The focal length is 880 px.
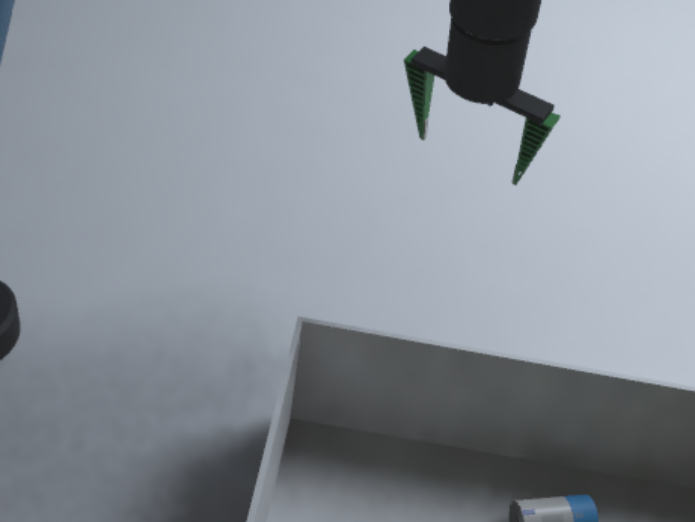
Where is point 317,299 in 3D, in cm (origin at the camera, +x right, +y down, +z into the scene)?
(-2.9, 3.7, 85.3)

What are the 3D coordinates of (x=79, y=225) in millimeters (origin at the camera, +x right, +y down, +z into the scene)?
(-266, -35, 890)

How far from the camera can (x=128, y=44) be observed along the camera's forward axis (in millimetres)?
1158

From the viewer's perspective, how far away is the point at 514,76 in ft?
2.093

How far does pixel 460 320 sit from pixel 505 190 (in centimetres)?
23.1

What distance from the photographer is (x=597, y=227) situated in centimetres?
99.3

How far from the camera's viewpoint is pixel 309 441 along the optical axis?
2.385 ft

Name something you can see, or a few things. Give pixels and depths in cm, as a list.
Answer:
- battery (552, 519): 66.2 cm

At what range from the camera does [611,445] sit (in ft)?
2.338

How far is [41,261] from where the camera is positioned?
847 mm

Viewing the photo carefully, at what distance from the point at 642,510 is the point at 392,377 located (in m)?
0.236

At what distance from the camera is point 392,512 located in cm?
68.7

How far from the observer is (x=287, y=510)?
0.678 metres

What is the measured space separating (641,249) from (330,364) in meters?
0.453
